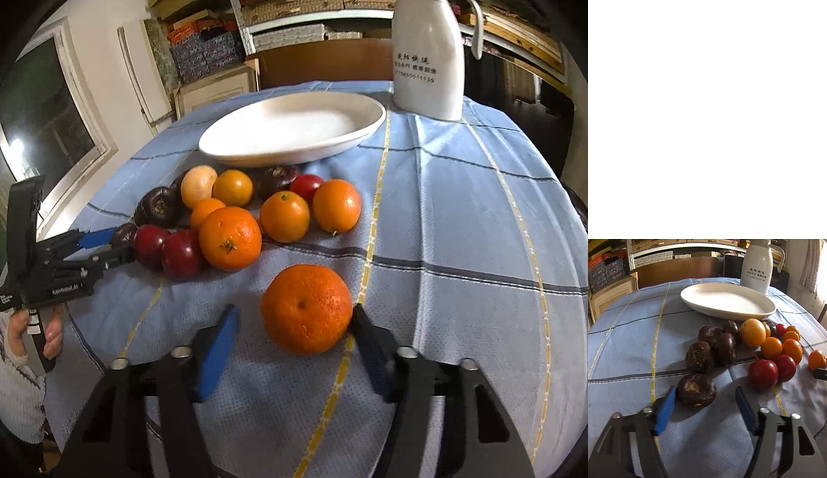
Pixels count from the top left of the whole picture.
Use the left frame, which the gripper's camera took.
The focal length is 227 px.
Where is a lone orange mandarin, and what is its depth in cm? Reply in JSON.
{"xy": [307, 308], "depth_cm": 9.7}
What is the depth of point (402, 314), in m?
0.120
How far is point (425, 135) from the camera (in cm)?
24.6
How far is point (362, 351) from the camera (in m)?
0.092
